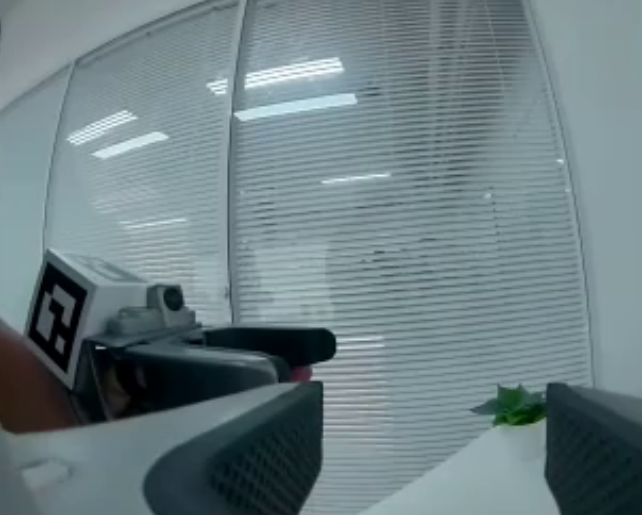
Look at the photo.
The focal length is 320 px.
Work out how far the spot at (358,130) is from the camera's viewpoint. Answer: 1.004 metres.
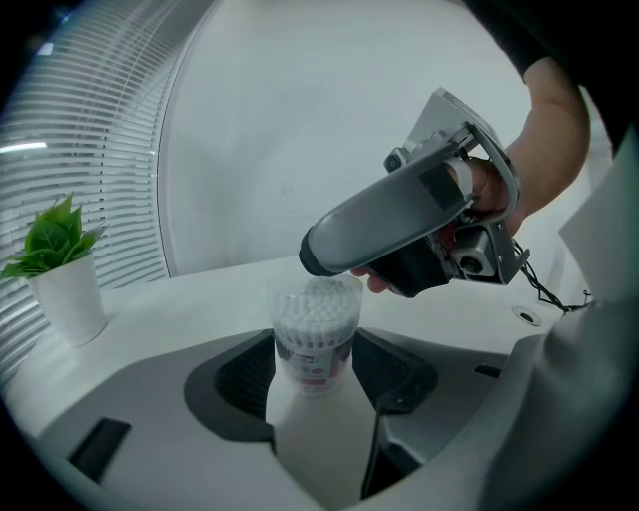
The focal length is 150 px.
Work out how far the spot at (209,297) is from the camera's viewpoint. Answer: 0.205 metres.
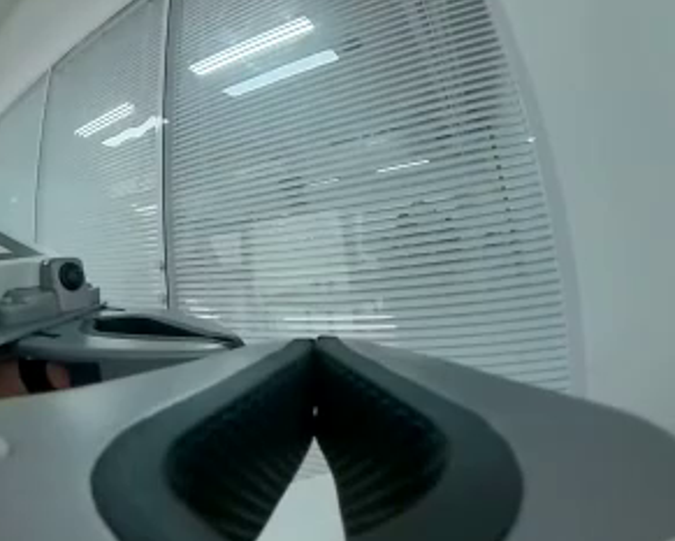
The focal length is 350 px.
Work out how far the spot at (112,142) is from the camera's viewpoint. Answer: 1.235 metres.
